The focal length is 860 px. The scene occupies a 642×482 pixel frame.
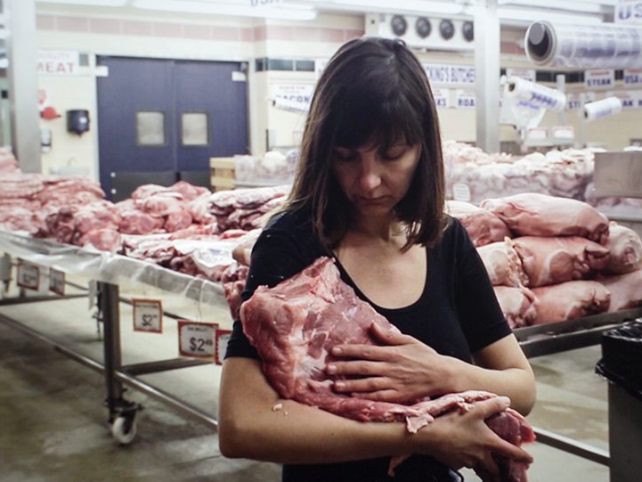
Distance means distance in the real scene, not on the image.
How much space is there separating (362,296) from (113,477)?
9.83 feet

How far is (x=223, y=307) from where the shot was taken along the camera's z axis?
3.22 m

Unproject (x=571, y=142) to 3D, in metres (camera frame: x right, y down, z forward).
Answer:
(2.37, -0.94, 8.07)

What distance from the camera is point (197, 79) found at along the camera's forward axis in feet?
36.9

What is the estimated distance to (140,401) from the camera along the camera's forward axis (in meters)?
5.30

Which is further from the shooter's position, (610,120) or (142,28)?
(610,120)

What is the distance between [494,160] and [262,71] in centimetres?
647

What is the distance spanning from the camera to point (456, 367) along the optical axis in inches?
53.2

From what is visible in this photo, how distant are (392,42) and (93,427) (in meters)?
3.89

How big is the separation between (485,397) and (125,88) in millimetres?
10038

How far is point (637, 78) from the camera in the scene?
13.1 meters

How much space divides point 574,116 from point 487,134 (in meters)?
9.30

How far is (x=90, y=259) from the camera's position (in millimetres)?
4269

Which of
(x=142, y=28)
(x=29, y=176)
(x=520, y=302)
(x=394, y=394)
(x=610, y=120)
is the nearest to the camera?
(x=394, y=394)

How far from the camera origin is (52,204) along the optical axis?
610 cm

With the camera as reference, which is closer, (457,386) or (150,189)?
(457,386)

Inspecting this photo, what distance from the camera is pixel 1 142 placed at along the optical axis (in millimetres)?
11669

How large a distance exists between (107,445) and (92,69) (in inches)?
275

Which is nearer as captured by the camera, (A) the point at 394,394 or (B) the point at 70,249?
(A) the point at 394,394

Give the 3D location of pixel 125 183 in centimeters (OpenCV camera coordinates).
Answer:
(-243, -72, 1086)

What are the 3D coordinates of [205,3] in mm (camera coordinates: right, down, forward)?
(-965, -1986, 7233)

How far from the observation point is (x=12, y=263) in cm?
655

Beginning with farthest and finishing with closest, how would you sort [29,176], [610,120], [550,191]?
1. [610,120]
2. [29,176]
3. [550,191]
